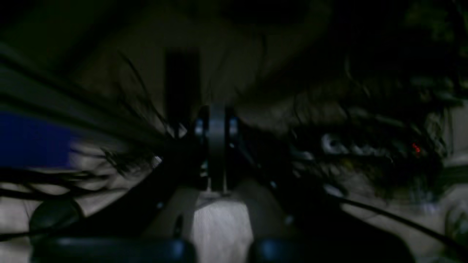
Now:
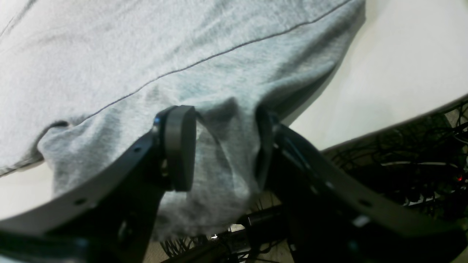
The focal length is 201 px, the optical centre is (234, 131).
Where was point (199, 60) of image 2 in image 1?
out of view
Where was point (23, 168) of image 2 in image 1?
out of view
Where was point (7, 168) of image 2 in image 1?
out of view
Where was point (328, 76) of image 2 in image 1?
out of view
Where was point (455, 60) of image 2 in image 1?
out of view
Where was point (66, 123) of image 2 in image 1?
out of view
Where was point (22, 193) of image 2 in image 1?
out of view
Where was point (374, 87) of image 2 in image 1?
out of view
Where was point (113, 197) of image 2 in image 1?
on the gripper
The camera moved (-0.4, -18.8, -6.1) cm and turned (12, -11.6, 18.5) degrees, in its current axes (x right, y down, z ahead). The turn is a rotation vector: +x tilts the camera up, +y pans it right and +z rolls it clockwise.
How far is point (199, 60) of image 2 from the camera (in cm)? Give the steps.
In image 1: out of view, so can't triangulate
Depth ≈ 14.7 cm
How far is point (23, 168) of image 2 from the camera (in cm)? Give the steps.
In image 1: out of view, so can't triangulate
Depth ≈ 17.8 cm
